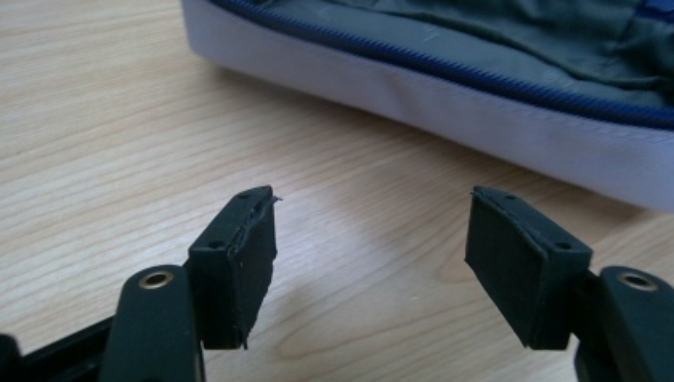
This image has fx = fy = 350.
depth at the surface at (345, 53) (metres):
0.121
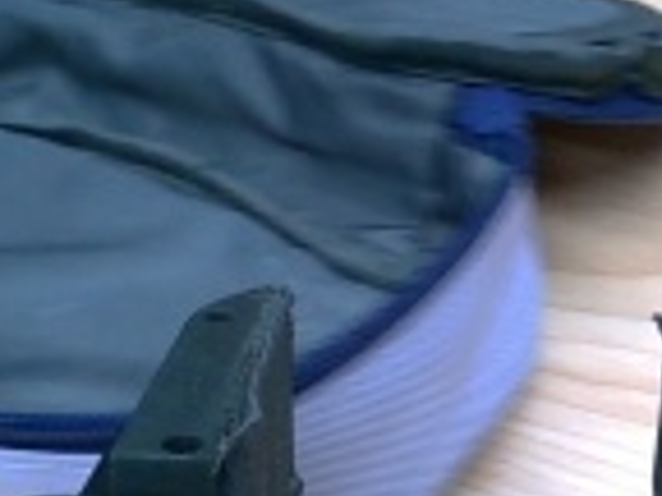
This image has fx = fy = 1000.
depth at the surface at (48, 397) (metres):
0.184
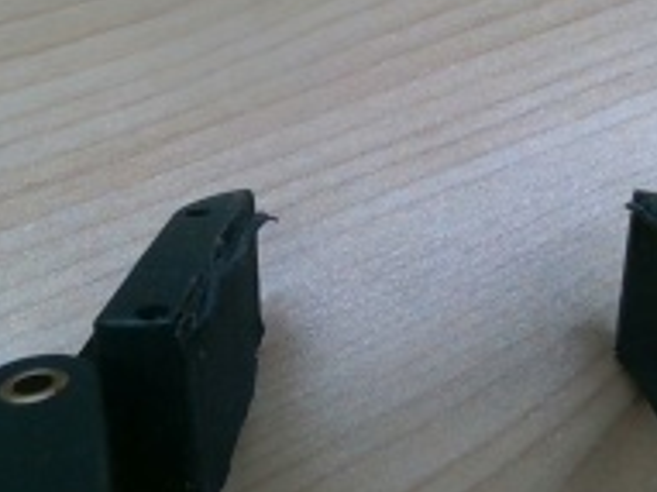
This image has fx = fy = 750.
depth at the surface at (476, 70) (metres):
0.134
